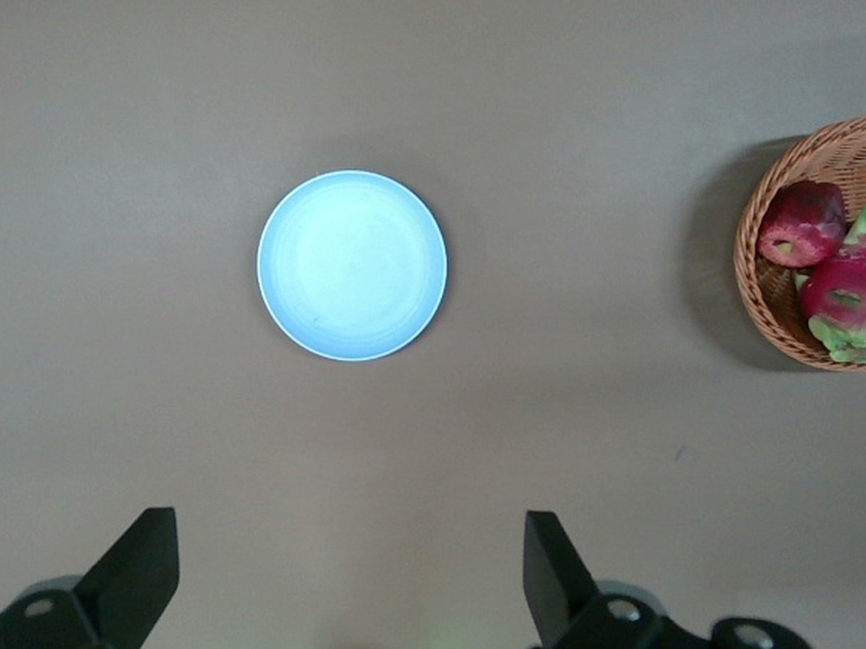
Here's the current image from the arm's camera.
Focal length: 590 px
The real-world width of the blue plate at (350,251) is close to 19.9 cm.
In camera coordinates, the woven basket has a depth of 57.8 cm.
The camera is separated from the blue plate at (350,251) by 63.3 cm.
